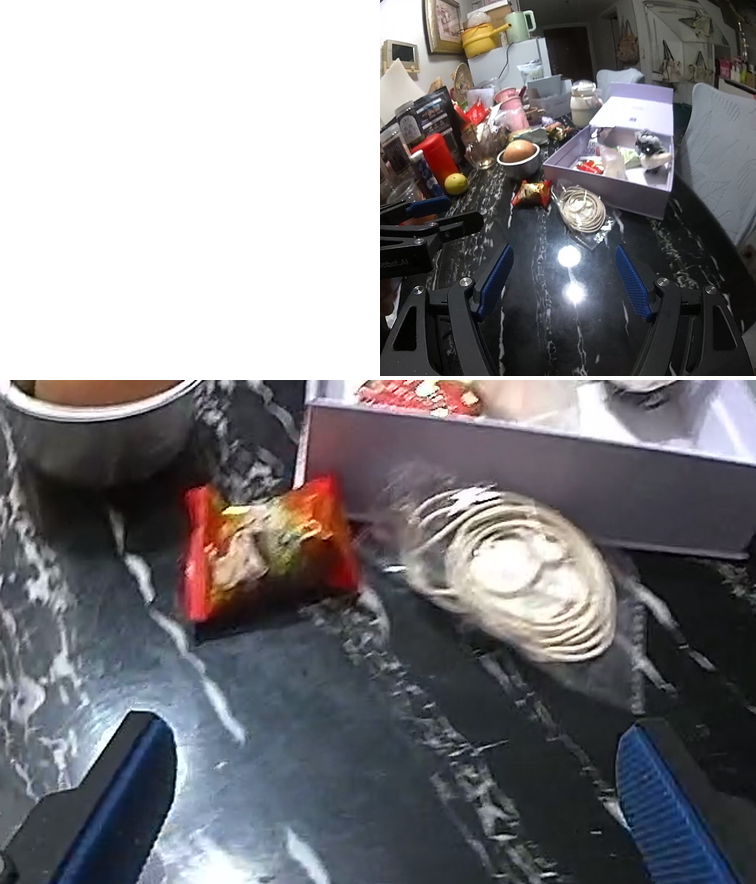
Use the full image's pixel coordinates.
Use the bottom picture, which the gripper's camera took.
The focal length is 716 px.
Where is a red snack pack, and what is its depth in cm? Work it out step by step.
Pixel: (268, 549)
Opposite edges: (185, 561), (349, 524)
Size in pixels = √((349 - 185)² + (561 - 524)²) = 168 px
True size ≈ 6.3 cm
Distance from the camera = focal length · true size / size in pixels = 716 · 6.3 / 168 = 26.9 cm
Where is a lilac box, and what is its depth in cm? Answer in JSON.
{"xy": [542, 470], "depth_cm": 29.2}
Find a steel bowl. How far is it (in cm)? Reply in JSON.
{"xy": [105, 422], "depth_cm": 25.7}
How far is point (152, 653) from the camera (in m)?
0.248
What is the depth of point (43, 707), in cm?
22.4
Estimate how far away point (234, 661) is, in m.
0.252
